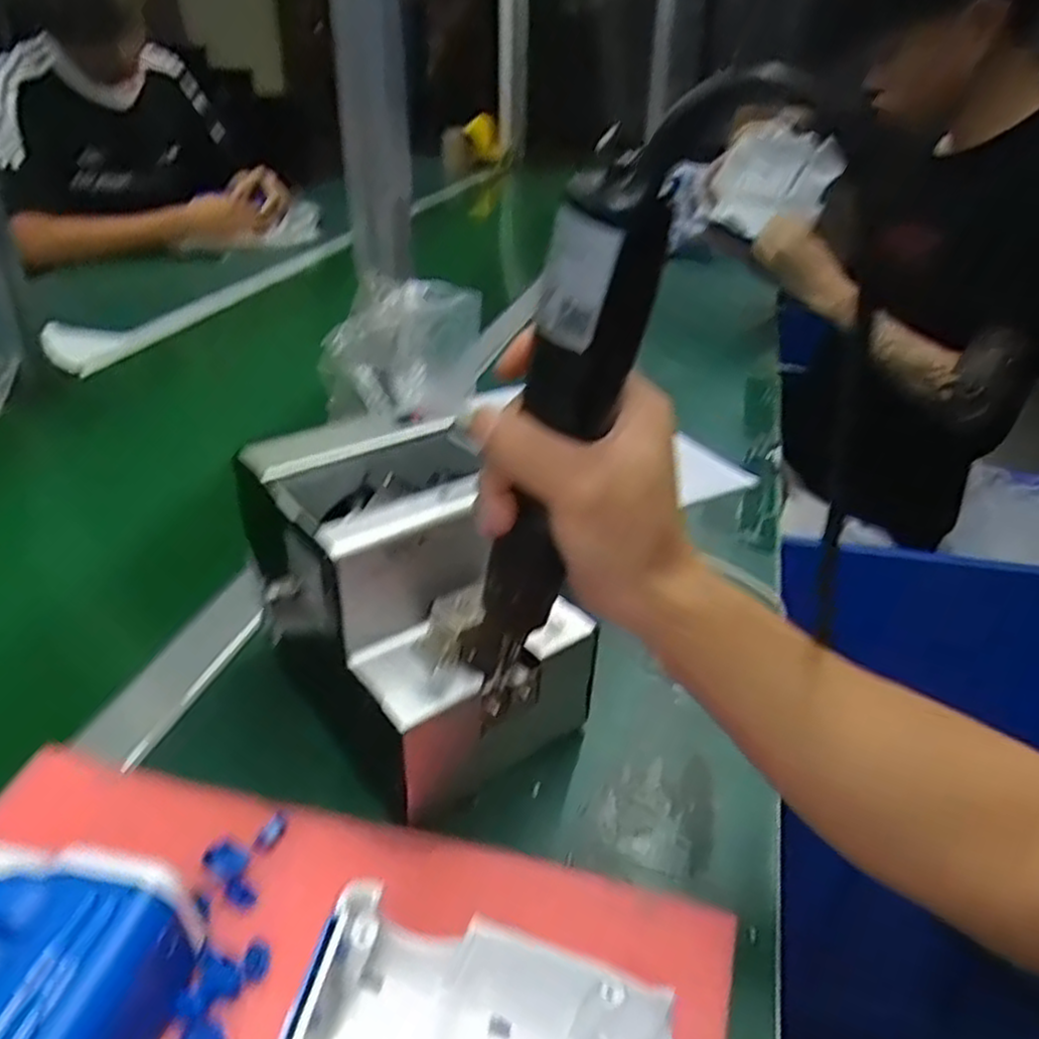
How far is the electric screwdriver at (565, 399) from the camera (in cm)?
31.3
